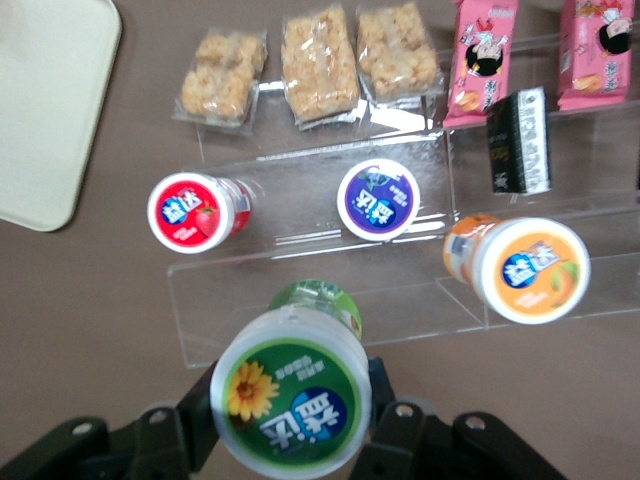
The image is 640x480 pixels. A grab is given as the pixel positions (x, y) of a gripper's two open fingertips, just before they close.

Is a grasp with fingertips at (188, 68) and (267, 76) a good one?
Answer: Yes

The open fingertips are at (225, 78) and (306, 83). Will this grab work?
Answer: No

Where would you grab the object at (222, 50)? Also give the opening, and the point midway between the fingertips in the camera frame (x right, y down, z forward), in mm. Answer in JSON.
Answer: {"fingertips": [[185, 66], [267, 87]], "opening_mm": 86, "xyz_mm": [-99, -165, 388]}

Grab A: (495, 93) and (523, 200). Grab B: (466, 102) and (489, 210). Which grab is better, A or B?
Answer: A

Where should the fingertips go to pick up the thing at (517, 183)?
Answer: [[509, 89], [522, 201]]

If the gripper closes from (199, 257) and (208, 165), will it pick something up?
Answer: Yes

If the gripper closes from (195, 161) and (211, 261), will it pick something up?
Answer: Yes

